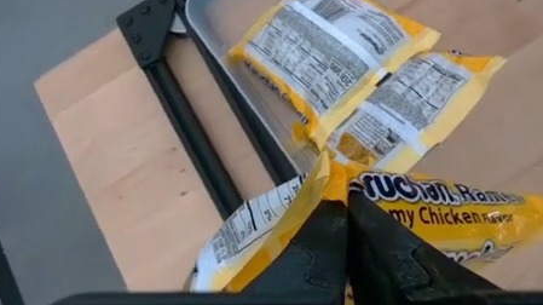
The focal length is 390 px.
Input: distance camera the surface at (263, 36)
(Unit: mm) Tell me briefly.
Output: About 344 millimetres.
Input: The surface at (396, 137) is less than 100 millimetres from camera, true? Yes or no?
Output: No
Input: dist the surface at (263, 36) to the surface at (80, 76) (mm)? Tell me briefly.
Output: roughly 204 millimetres
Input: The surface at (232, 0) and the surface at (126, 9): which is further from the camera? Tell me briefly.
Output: The surface at (126, 9), by depth.
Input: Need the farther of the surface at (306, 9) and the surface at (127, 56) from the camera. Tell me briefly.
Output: The surface at (127, 56), I'd say.
